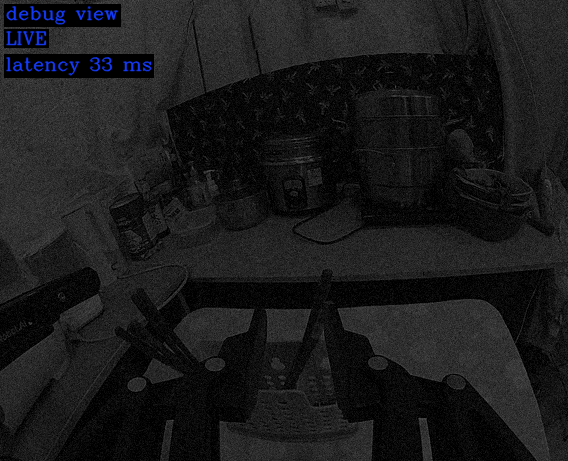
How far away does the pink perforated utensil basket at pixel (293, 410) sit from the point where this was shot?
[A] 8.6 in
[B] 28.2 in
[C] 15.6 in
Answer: [A]
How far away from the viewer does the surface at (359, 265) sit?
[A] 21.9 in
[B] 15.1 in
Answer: [A]
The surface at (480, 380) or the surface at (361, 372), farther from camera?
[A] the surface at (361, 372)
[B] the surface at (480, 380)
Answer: [B]
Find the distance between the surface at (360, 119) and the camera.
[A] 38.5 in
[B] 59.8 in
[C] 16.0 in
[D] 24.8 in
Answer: [D]
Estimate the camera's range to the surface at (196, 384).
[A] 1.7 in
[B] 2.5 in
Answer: [B]
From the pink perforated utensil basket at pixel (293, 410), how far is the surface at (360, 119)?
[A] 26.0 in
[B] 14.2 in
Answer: [A]
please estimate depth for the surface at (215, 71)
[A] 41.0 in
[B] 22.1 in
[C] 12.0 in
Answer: [A]
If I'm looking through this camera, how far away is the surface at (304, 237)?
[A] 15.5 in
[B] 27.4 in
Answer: [B]
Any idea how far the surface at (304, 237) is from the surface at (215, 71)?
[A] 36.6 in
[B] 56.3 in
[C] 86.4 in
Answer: [A]
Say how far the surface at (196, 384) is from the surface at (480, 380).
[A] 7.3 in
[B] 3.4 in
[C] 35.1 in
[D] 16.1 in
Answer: [D]
